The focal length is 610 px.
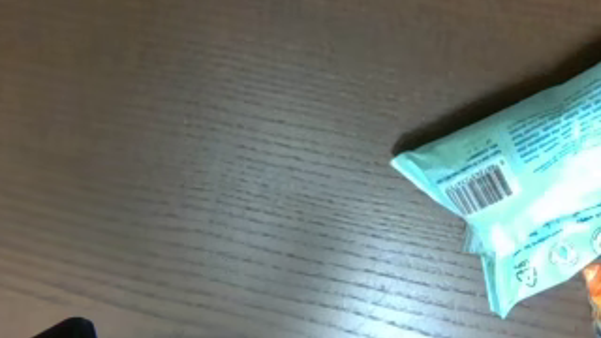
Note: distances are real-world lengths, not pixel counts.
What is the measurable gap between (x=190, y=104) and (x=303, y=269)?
0.088m

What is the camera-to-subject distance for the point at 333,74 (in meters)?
0.248

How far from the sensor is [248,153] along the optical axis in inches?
10.43

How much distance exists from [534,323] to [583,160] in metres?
0.090

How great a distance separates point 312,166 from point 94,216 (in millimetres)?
102

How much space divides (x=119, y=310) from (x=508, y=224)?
184 millimetres

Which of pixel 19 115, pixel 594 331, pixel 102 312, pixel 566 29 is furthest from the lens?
pixel 102 312

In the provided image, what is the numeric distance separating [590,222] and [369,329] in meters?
0.112

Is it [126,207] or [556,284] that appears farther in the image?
[126,207]

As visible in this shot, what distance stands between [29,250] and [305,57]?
0.159 metres

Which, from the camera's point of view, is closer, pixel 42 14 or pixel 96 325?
pixel 42 14

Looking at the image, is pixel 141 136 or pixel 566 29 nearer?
pixel 566 29

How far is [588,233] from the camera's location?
22.8 centimetres

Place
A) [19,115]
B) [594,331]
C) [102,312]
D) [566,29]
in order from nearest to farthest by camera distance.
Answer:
1. [566,29]
2. [594,331]
3. [19,115]
4. [102,312]

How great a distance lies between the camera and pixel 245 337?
11.60 inches

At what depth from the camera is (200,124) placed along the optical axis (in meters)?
0.264

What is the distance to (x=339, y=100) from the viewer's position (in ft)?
0.825

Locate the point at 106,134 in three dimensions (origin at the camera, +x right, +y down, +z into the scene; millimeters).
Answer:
(-83, -15, 272)

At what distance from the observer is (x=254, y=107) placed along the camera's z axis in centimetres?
25.8

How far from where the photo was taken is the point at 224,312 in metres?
0.292

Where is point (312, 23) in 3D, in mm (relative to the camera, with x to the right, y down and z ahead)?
(5, -58, 243)

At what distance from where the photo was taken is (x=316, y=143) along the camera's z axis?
0.259 m

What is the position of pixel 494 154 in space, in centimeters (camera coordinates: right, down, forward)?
(7.5, -0.5, 22.7)
